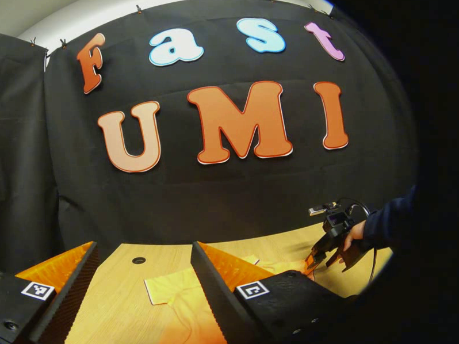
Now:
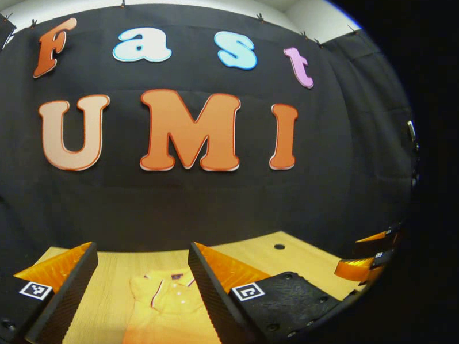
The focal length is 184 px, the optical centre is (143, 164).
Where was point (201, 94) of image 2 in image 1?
[242, 84]
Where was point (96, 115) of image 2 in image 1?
[150, 120]
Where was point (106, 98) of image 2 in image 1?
[155, 103]
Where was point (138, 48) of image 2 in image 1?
[171, 50]
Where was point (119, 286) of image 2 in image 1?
[183, 275]
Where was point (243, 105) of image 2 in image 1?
[284, 89]
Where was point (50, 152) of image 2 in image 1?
[115, 159]
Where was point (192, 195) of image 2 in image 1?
[251, 185]
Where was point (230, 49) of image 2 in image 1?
[256, 35]
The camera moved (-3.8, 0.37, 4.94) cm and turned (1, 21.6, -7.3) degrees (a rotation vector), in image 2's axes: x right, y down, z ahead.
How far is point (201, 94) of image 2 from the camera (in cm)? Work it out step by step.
Match in image 1: (242, 84)
Lens distortion: too large to triangulate
Depth ~ 62.3 cm
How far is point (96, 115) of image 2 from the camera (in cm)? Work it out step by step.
Match in image 1: (150, 120)
Lens distortion: too large to triangulate
Depth ~ 63.3 cm
